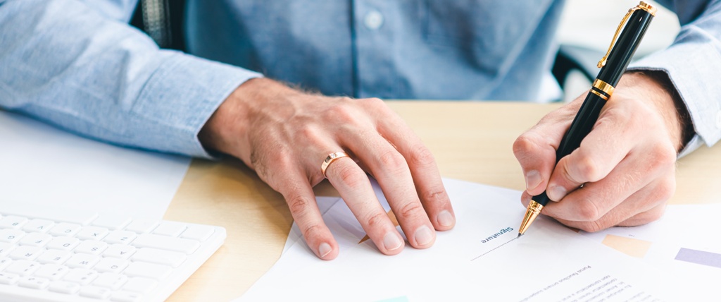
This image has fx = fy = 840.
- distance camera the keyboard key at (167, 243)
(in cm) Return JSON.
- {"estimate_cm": 55.9}
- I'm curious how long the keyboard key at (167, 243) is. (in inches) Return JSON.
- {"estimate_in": 1.8}
